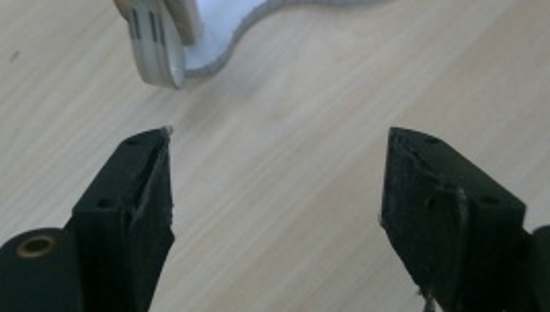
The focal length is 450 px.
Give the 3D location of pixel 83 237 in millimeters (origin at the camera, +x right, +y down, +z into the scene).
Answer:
(-30, 13, 69)

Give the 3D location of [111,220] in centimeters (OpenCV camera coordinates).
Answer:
(-2.6, 1.0, 6.8)

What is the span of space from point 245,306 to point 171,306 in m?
0.044

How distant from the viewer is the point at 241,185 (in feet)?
0.914

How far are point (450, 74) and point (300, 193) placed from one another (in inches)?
4.90

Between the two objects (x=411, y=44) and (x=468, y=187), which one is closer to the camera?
(x=468, y=187)

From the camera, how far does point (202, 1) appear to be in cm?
27.8

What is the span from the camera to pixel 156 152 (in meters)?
0.090

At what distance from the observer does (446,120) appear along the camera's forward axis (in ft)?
0.948

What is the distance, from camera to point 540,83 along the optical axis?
0.968 ft

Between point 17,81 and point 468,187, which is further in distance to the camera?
point 17,81

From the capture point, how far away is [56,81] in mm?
283

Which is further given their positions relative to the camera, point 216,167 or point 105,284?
point 216,167

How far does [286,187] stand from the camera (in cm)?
28.0

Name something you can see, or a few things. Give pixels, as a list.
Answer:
- silver carabiner-like clip [148, 11]

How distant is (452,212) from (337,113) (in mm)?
213

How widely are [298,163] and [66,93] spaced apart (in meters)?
0.159

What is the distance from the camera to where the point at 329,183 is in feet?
0.921
